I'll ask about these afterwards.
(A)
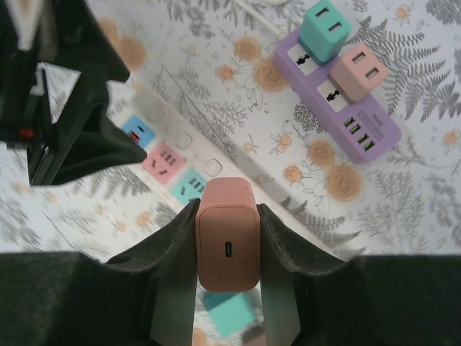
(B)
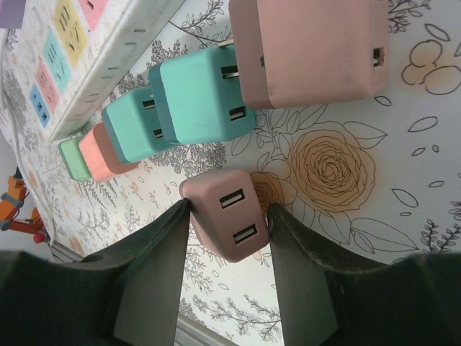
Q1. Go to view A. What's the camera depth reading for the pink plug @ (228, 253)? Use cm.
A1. 11.9cm

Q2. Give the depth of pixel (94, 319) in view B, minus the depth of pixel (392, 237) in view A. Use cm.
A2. -25.5cm

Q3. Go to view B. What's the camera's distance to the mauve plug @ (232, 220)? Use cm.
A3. 13.1cm

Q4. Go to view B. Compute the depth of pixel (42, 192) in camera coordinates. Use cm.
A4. 54.6cm

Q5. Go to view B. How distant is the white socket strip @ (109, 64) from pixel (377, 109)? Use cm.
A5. 15.1cm

